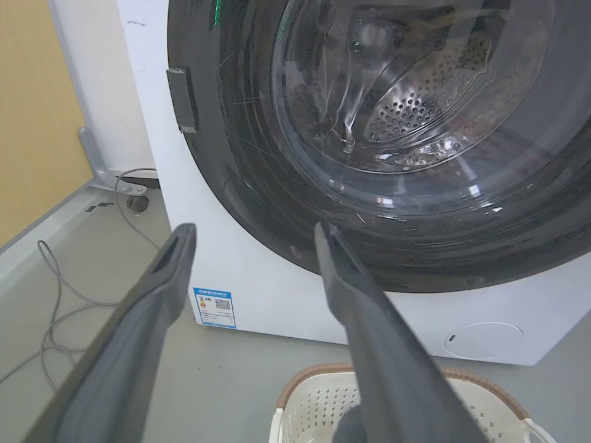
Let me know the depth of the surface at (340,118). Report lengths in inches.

14.2 inches

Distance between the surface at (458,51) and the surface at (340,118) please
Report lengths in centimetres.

13.3 centimetres

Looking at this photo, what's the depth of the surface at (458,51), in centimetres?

31.0 centimetres

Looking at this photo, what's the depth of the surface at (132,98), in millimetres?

844 millimetres

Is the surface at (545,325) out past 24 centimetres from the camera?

yes

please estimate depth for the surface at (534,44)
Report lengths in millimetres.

292 millimetres

